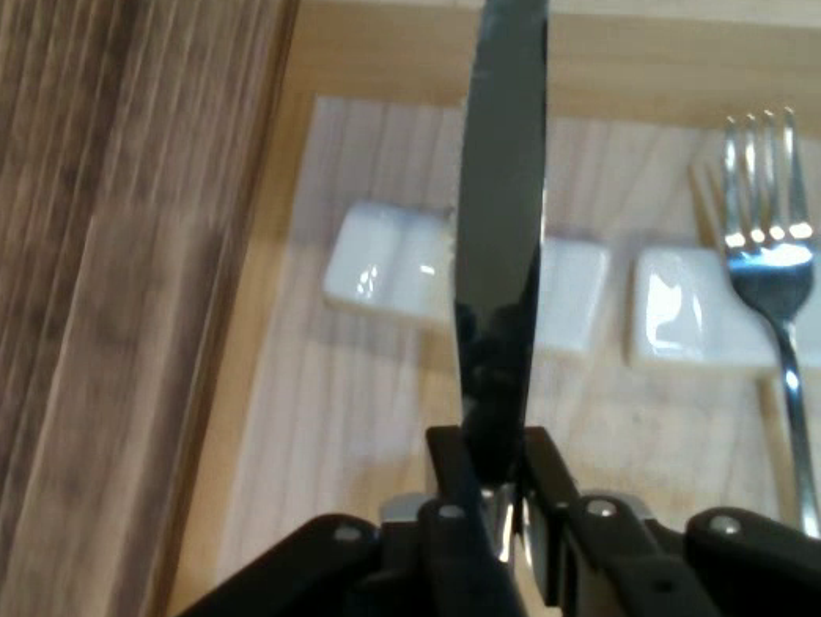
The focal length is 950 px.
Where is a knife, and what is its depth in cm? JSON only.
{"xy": [500, 197], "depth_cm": 14.3}
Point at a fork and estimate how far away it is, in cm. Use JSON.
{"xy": [769, 249], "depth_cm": 33.8}
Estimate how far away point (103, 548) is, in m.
0.295
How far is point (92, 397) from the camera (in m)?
0.300
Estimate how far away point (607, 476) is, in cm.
35.8
